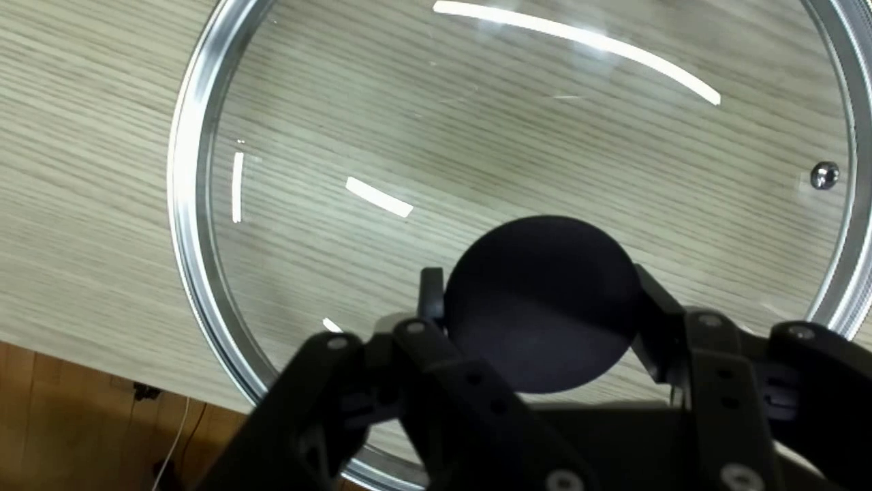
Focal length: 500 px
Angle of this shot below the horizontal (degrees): 70
